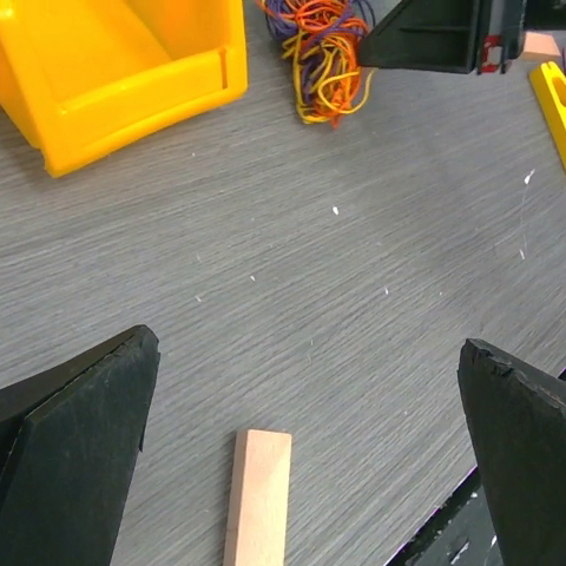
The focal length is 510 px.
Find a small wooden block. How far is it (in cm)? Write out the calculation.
Position in the image: (260, 486)
Edge pixels: (231, 496), (286, 502)
Size in the image = √((286 − 231)² + (502 − 496)²) = 55 px
Physical size ≈ 2.6 cm
Distance = focal length × physical size ÷ size in the image = 510 × 2.6 ÷ 55 = 24.1 cm
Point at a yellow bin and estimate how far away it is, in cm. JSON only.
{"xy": [99, 70], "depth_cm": 27.3}
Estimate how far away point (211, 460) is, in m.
0.24
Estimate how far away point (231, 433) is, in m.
0.25
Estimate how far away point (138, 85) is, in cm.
23.5
